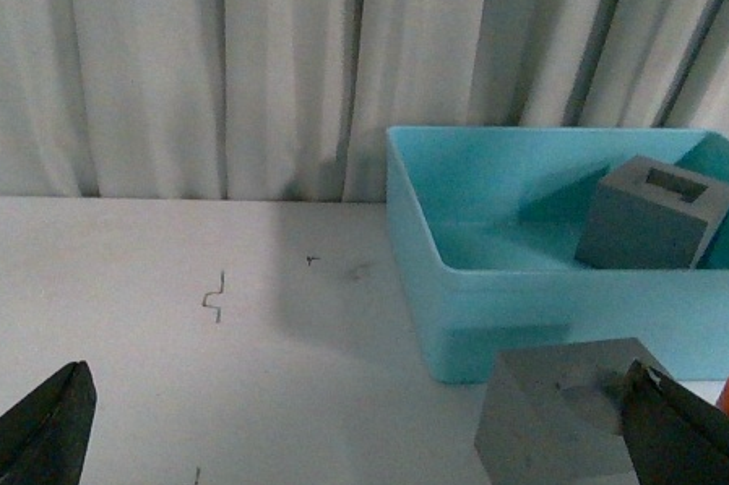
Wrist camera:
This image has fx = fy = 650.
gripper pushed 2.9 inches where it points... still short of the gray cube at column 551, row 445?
Yep
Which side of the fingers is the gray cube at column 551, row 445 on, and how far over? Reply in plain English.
Centering the tool tip on the gray cube at column 551, row 445 calls for a sideways translation of 12.0 centimeters right.
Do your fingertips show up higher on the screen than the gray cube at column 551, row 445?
Yep.
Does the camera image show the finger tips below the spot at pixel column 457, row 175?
Yep.
